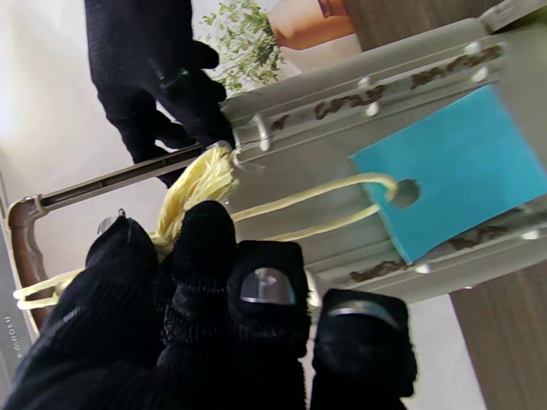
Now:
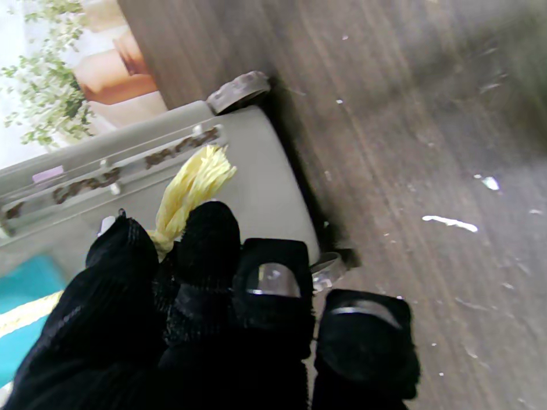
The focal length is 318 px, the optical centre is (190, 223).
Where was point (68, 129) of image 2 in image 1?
[258, 75]
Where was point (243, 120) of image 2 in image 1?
[525, 40]
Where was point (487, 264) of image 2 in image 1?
out of view
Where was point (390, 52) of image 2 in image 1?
out of view
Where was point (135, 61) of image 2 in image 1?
[331, 2]
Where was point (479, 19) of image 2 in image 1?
out of view
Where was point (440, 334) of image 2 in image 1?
out of view
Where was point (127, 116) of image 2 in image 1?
[317, 61]
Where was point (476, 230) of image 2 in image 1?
out of view
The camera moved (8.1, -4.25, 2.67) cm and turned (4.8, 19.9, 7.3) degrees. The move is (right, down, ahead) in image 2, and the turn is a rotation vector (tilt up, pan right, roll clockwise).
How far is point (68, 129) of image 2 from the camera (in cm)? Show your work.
Match in image 1: (258, 75)
Lens distortion: small
With the camera's turn undone = (258, 75) rotated by (-4.8, -19.9, -7.3) degrees = (129, 107)
Parallax in x = 129 - 68 = 61 px
Pixels from centre = 129 - 190 = -61 px
Depth = (focal length * move right - pixels from centre * move ahead) / parallax = (318 * 8.1 - (-61) * 2.67) / 61 = (2575.8 - (-162.87)) / 61 = 2738.67 / 61 = 44.9 cm
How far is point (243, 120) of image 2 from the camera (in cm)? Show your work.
Match in image 1: (525, 40)
Lens distortion: too large to triangulate
Depth ≈ 24.5 cm
